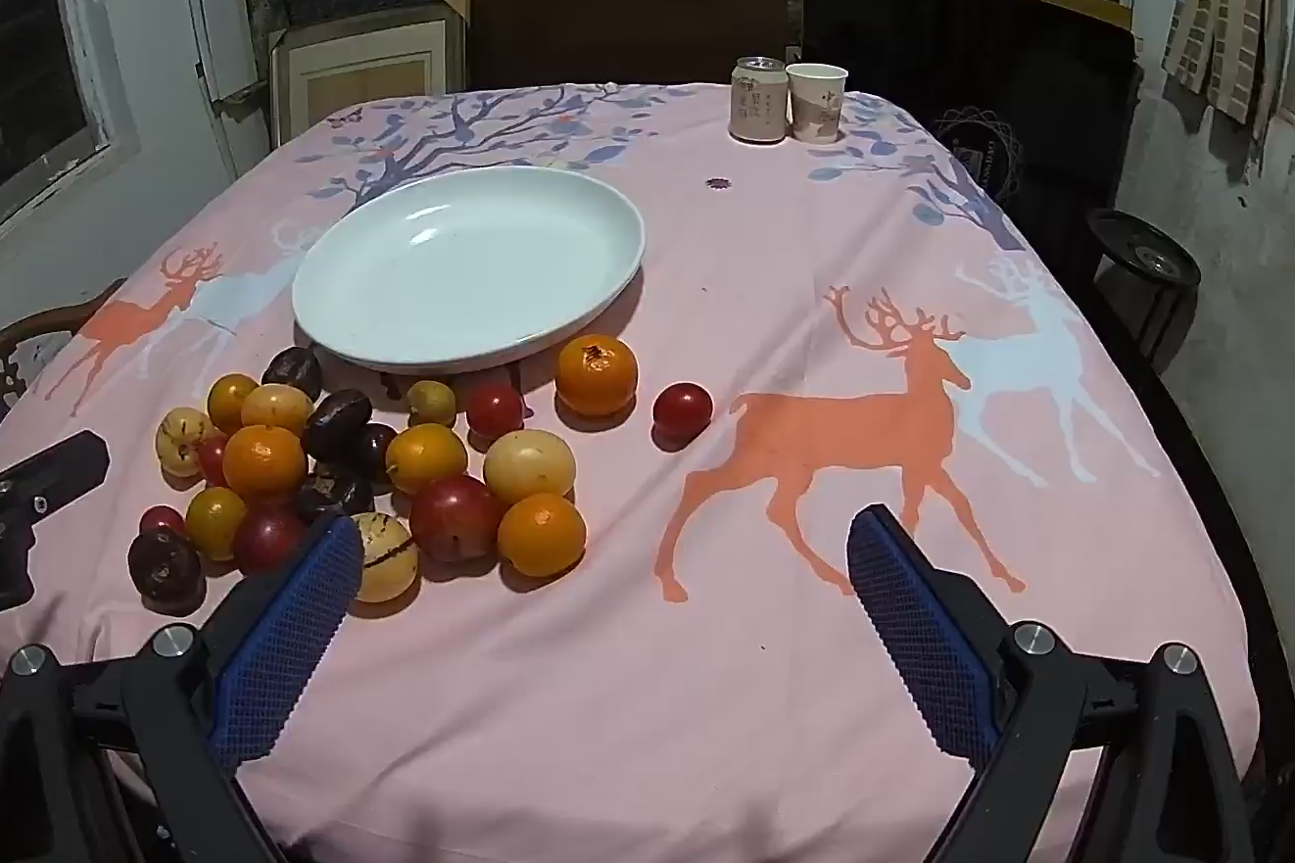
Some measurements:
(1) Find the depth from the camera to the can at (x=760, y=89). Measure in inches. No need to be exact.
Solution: About 24 inches from the camera.
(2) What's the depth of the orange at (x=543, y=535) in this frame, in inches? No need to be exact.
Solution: Maybe 9 inches.
